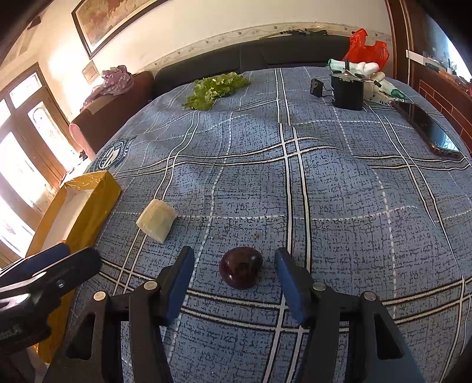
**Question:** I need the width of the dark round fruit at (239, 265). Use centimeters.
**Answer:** 2.5 cm

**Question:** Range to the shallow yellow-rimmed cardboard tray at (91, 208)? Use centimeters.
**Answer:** 18.3 cm

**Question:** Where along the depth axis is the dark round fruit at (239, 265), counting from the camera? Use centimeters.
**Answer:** 10.8 cm

